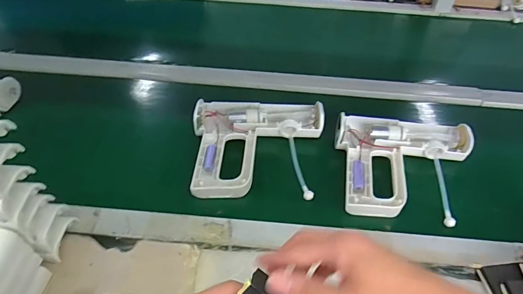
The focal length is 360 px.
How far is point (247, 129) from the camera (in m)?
0.567
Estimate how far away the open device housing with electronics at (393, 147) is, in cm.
57.5
